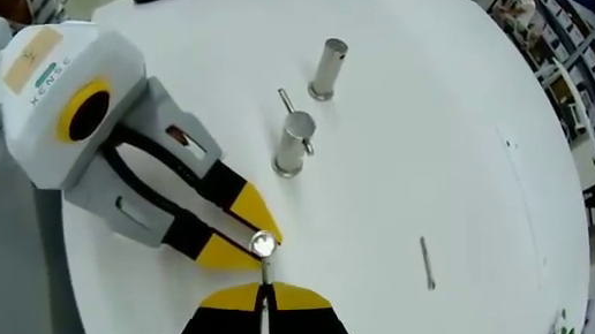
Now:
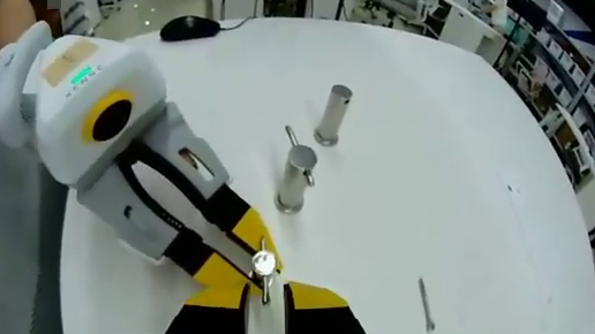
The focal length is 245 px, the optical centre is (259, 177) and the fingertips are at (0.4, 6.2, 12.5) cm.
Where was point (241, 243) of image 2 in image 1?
[240, 219]
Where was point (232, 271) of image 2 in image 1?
[232, 249]
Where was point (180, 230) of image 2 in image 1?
[176, 214]
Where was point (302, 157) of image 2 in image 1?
[299, 125]
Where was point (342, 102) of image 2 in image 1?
[337, 57]
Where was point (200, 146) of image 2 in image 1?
[188, 122]
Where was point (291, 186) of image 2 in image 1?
[288, 153]
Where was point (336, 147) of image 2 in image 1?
[331, 101]
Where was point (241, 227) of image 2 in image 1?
[239, 204]
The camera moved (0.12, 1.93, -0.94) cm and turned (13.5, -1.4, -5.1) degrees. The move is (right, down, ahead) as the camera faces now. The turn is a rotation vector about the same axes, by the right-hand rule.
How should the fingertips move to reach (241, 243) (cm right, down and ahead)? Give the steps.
Same point in image 1: (240, 219)
Lens distortion: small
With the camera's turn undone = (240, 219) rotated by (-13.5, 1.4, 5.1) degrees = (238, 280)
Disparity in y = 280 - 243 = 37 px
Pixels from centre = 280 - 177 = 103 px
Depth = (focal length * move down - pixels from centre * move ahead) / disparity = (245 * 1.93 - 103 * (-0.94)) / 37 = (472.85 - (-96.82)) / 37 = 569.67 / 37 = 15.4 cm
Right of the camera ≈ -1.1 cm
Down from the camera ≈ 4.3 cm
From the fingertips = (right, down, depth) - fingertips = (-1.1, 4.3, 15.4) - (0.4, 6.2, 12.5) = (-1.5, -1.9, 2.9) cm
Would closing now pinch that exact spot? no
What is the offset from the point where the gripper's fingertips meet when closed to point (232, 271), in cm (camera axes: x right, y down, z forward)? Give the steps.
Same point in image 1: (232, 249)
Lens distortion: small
With the camera's turn undone = (232, 249) rotated by (-13.5, 1.4, 5.1) degrees = (226, 314)
Disparity in y = 314 - 271 = 43 px
Pixels from centre = 314 - 177 = 137 px
Depth = (focal length * move down - pixels from centre * move ahead) / disparity = (245 * 1.93 - 137 * (-0.94)) / 43 = (472.85 - (-128.78)) / 43 = 601.63 / 43 = 14.0 cm
Right of the camera ≈ -1.6 cm
Down from the camera ≈ 5.7 cm
From the fingertips = (right, down, depth) - fingertips = (-1.6, 5.7, 14.0) - (0.4, 6.2, 12.5) = (-2.0, -0.5, 1.5) cm
Would closing now pinch that exact spot? maybe
